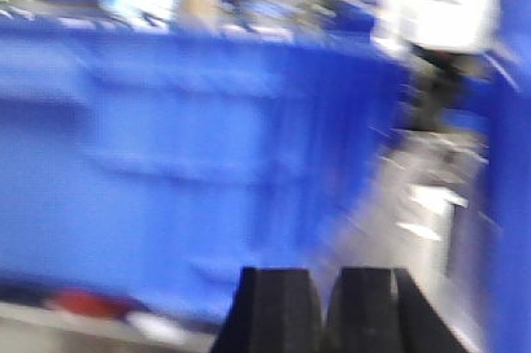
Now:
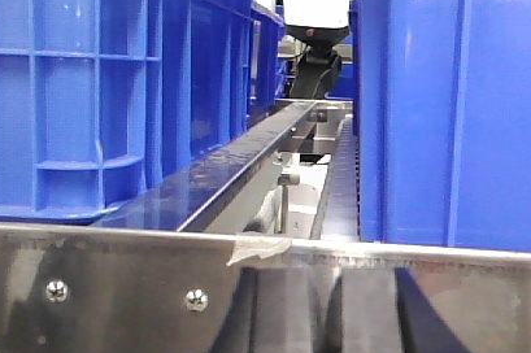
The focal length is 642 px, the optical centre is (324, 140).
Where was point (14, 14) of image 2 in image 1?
[199, 138]
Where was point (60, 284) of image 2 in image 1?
out of view
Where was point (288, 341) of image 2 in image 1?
moved
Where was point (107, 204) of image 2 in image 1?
hidden
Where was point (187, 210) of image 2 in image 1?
hidden
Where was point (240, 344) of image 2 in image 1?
on the gripper
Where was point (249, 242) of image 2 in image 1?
out of view
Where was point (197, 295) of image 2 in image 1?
out of view
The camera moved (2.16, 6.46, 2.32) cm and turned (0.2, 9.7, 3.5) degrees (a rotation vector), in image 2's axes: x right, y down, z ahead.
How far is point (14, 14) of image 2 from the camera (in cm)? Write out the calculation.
Same point in image 1: (199, 138)
Lens distortion: small
With the camera's turn undone = (199, 138) rotated by (-0.2, -9.7, -3.5) degrees = (81, 152)
Shift in y = 152 - 14 = 138 px
Pixels from centre = 152 - 140 = 12 px
Depth = (focal length * move down - pixels from centre * move ahead) / shift = (642 * 6.46 - 12 * 2.32) / 138 = (4147.32 - 27.84) / 138 = 4119.48 / 138 = 29.9 cm
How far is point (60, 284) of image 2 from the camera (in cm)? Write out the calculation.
Same point in image 1: out of view, so can't triangulate
Estimated depth: about 27.3 cm
